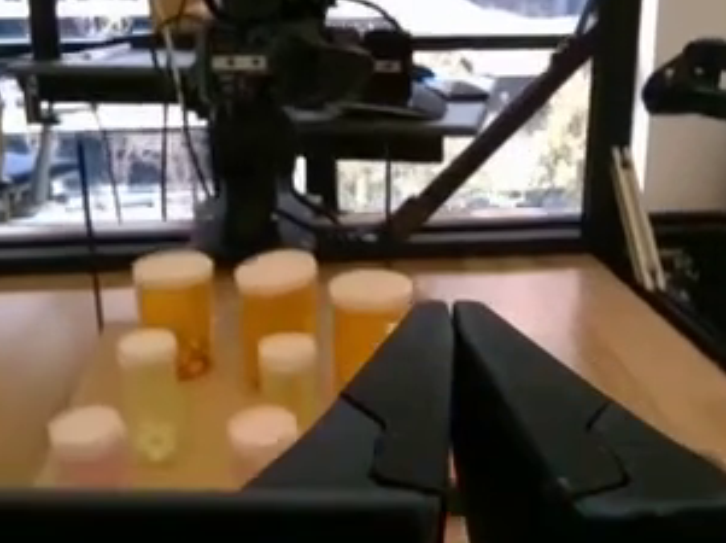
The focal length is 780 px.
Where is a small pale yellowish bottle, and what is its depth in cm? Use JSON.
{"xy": [145, 346], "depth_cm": 36.6}
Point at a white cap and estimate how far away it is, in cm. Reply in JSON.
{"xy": [280, 271], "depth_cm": 44.2}
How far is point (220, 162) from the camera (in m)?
0.75
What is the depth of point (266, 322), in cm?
43.0
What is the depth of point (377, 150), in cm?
115.3
